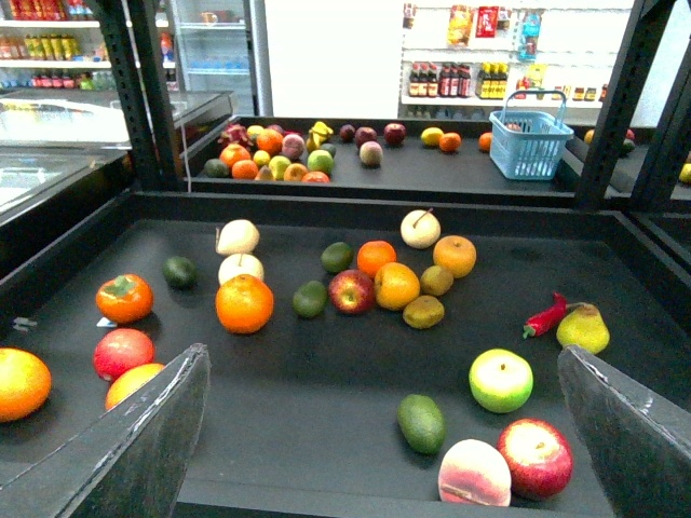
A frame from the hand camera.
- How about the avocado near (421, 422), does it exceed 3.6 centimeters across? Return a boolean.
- true
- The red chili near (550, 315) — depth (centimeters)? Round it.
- It's roughly 74 centimeters from the lens.
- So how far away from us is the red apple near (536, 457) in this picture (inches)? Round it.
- Estimated at 18 inches.
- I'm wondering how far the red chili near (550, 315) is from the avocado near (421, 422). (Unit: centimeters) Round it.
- Close to 35 centimeters.
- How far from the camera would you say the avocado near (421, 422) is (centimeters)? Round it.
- Close to 53 centimeters.
